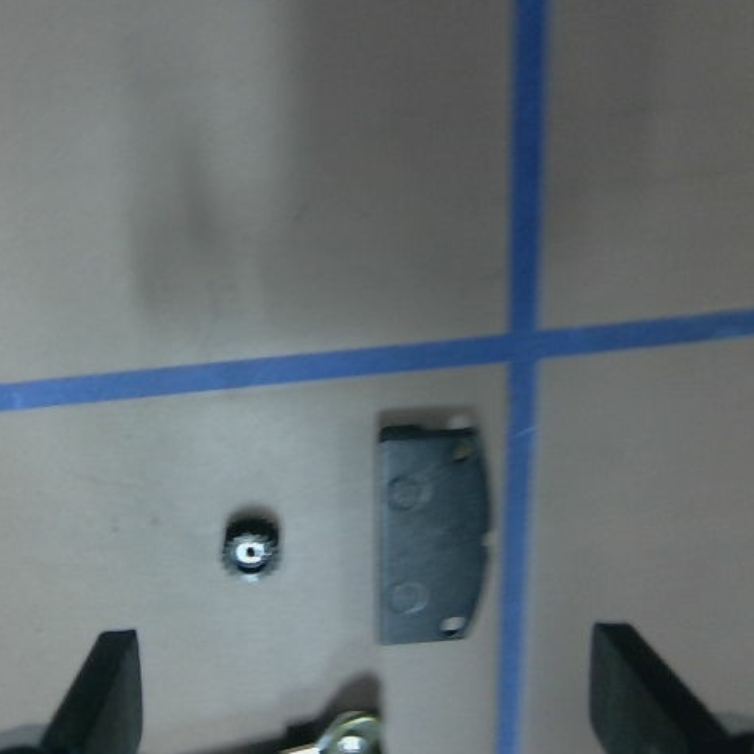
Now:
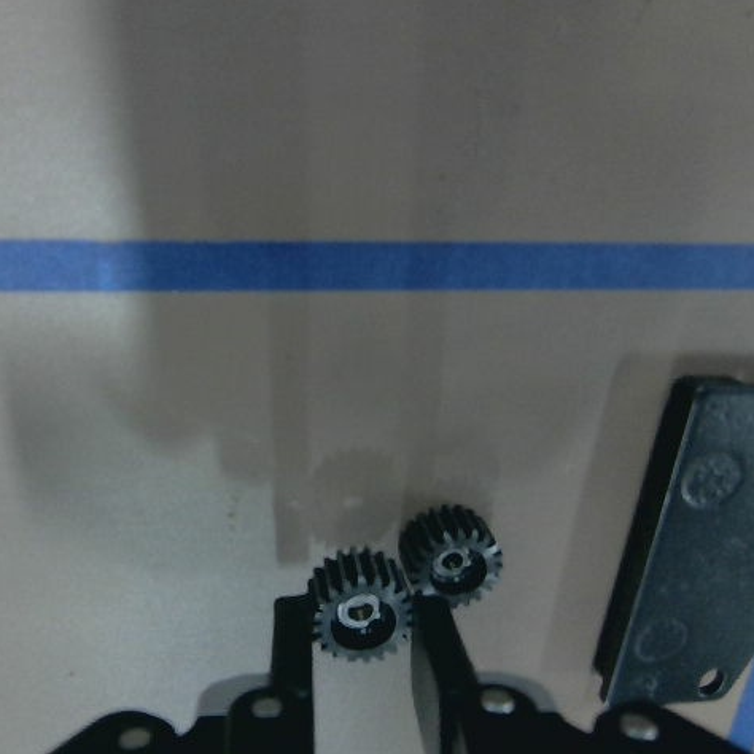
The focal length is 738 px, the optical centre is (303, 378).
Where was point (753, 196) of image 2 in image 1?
[398, 318]
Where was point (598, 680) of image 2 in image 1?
[388, 627]
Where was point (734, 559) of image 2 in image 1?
[442, 541]
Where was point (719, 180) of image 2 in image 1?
[372, 312]
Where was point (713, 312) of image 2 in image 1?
[393, 387]
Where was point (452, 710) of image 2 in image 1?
on the gripper
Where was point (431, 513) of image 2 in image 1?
[238, 523]
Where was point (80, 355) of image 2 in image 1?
[12, 444]
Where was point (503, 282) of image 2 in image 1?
[251, 383]
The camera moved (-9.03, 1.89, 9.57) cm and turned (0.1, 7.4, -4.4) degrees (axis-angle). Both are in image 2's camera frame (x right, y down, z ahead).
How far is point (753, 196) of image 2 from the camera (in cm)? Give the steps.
In image 1: (398, 318)
Lens distortion: small
With the camera's turn undone = (398, 318) rotated by (-0.1, -7.4, 4.4) degrees = (306, 324)
Parallax in x = 306 − 753 = -447 px
Pixels from centre = 306 − 303 = 3 px
Depth = (focal length × move right − pixels from centre × move ahead) ÷ parallax = (738 × (-9.03) − 3 × 9.57) ÷ (-447) = (-6664.14 − 28.71) ÷ (-447) = -6692.85 ÷ (-447) = 15.0 cm
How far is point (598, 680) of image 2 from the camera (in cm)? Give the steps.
In image 1: (388, 627)
Lens distortion: small
With the camera's turn undone = (388, 627) rotated by (-0.1, -7.4, 4.4) degrees = (273, 629)
Parallax in x = 273 − 598 = -325 px
Pixels from centre = 273 − 303 = -30 px
Depth = (focal length × move right − pixels from centre × move ahead) ÷ parallax = (738 × (-9.03) − (-30) × 9.57) ÷ (-325) = (-6664.14 − (-287.1)) ÷ (-325) = -6377.04 ÷ (-325) = 19.6 cm
